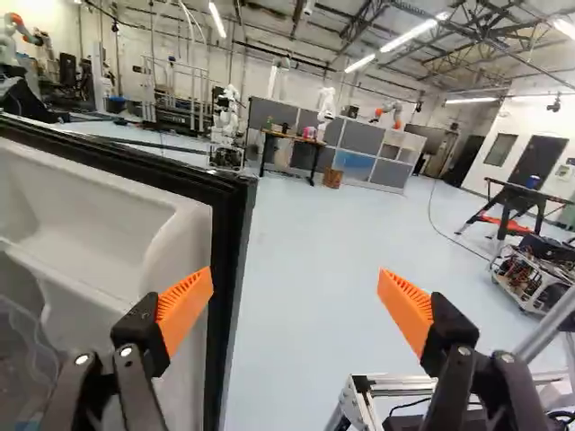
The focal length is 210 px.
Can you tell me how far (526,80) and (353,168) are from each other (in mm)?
5855

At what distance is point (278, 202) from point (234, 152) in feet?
3.944

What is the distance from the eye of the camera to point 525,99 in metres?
5.543

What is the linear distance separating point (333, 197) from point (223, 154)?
5.911 feet

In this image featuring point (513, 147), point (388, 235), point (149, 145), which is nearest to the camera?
point (388, 235)

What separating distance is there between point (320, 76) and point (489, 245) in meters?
6.669

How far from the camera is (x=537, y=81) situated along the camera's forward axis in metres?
5.251

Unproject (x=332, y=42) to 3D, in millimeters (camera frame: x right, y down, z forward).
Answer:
(1101, -5536, 6476)

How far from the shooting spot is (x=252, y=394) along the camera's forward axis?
753 mm

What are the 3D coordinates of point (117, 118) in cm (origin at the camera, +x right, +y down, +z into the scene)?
(-468.5, -274.2, 550.1)

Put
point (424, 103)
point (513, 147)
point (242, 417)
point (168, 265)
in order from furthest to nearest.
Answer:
1. point (424, 103)
2. point (513, 147)
3. point (242, 417)
4. point (168, 265)

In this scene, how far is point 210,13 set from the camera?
19.794 ft

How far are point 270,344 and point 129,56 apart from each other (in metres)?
9.228

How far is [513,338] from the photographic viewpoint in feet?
4.437

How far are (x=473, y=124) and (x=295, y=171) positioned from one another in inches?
266.38

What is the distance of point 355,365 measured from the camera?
966 mm

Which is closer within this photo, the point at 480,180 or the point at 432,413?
the point at 432,413

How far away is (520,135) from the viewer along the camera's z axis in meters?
5.613

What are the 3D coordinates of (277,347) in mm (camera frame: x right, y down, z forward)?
(-87, 546, 948)

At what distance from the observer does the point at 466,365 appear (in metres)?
0.096

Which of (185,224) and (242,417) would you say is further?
(242,417)

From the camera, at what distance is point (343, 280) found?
1513 mm
